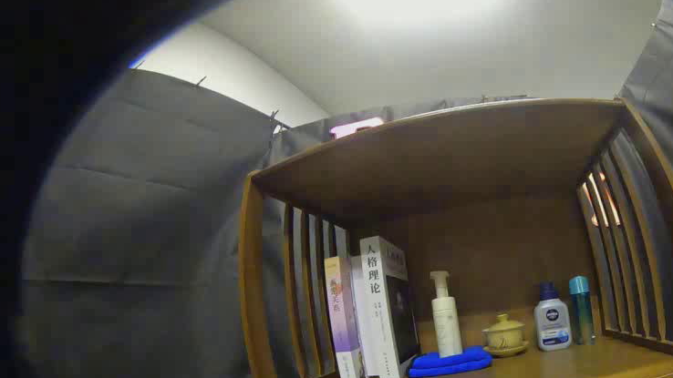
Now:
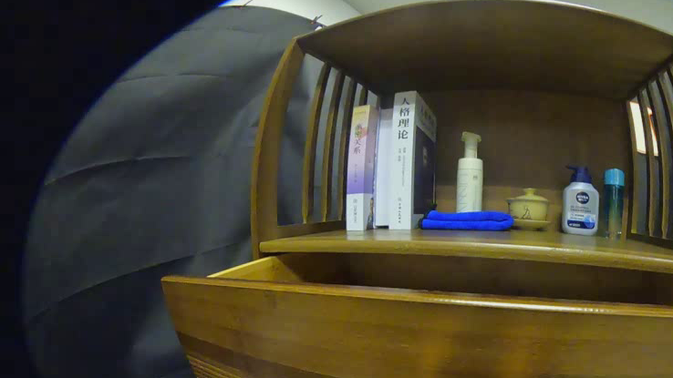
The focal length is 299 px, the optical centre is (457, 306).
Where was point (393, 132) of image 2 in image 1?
[366, 284]
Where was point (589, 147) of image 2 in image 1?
[550, 249]
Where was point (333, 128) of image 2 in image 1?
[309, 280]
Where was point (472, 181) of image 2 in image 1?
[448, 321]
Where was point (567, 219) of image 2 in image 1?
[542, 339]
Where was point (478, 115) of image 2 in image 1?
[442, 241]
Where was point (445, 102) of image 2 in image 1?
[409, 230]
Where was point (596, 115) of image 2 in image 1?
[551, 213]
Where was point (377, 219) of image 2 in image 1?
[368, 371]
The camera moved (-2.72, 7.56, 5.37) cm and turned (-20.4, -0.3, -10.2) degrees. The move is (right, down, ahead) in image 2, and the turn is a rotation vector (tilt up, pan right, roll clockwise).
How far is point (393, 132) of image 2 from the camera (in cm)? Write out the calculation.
Match in image 1: (366, 284)
Lens distortion: too large to triangulate
Depth by eye ~ 37.6 cm
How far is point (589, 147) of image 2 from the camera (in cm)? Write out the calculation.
Match in image 1: (550, 249)
Lens distortion: too large to triangulate
Depth by eye ~ 47.6 cm
